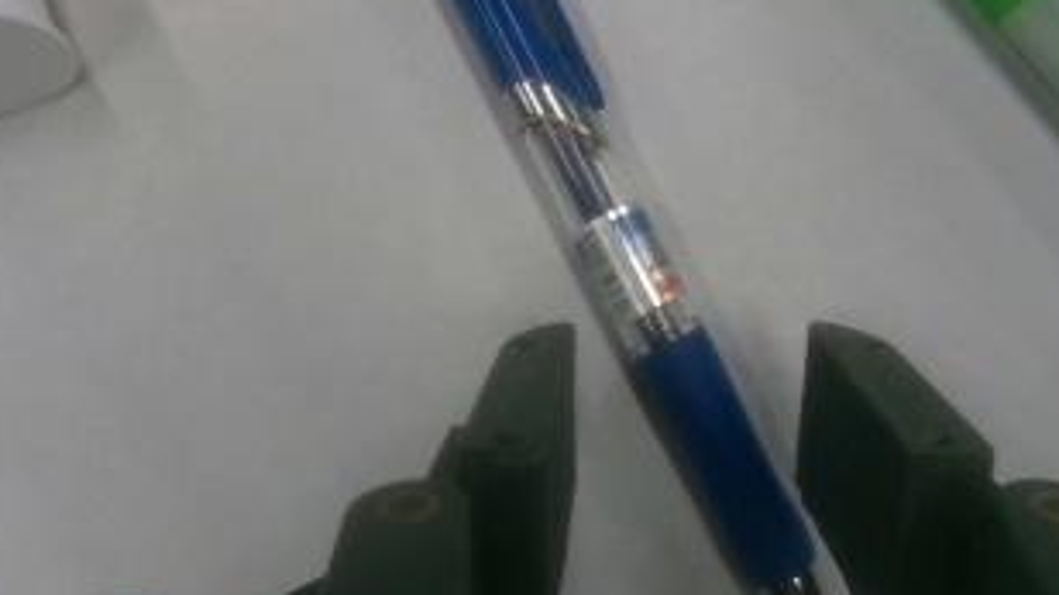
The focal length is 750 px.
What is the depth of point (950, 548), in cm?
7.0
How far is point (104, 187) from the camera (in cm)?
11.5
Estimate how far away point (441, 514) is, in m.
0.06
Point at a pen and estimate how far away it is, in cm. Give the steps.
Position in the image: (603, 245)
Endpoints: (598, 305), (673, 270)
Size in the image = √((673 - 598)² + (305 - 270)²) = 83 px
Actual size ≈ 1.3 cm
Distance from the camera = focal length · actual size / size in the image = 750 · 1.3 / 83 = 11.7 cm
